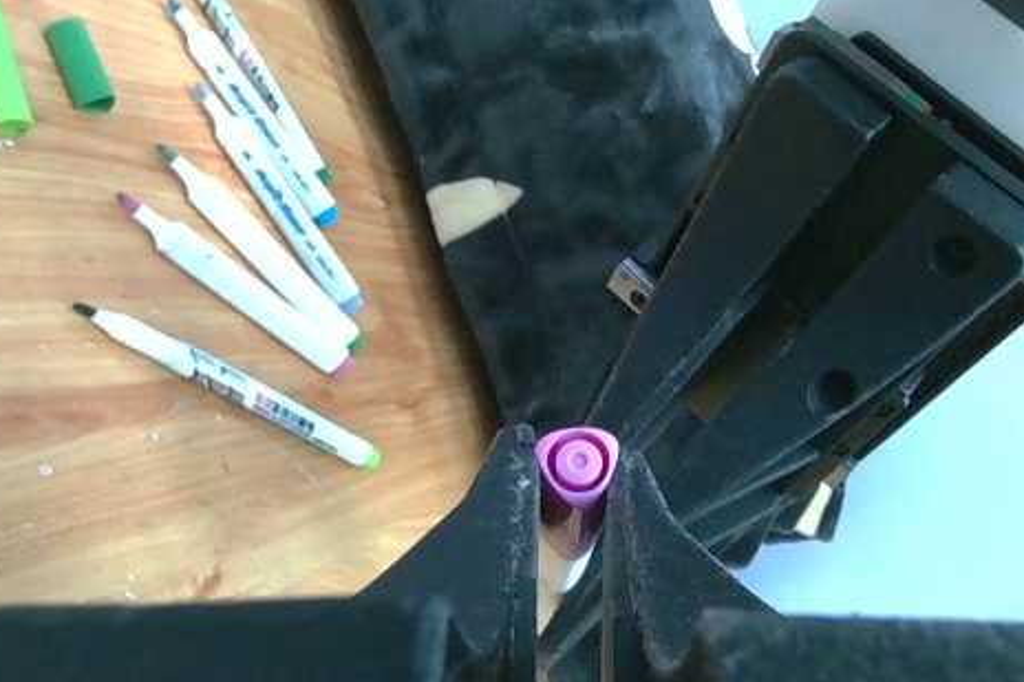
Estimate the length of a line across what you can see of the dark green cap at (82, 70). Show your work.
Physical size ≈ 3.2 cm
Edge pixels: (62, 21), (100, 113)
Size in pixels = √((100 − 62)² + (113 − 21)²) = 100 px
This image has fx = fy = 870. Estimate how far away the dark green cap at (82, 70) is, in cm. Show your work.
Distance = focal length × physical size / size in pixels = 870 × 3.2 / 100 = 27.8 cm
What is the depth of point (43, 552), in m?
0.22
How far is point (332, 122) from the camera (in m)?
0.46
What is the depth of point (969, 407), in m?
0.72
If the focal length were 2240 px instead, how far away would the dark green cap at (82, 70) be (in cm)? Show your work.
Distance = focal length × physical size / size in pixels = 2240 × 3.2 / 100 = 71.7 cm
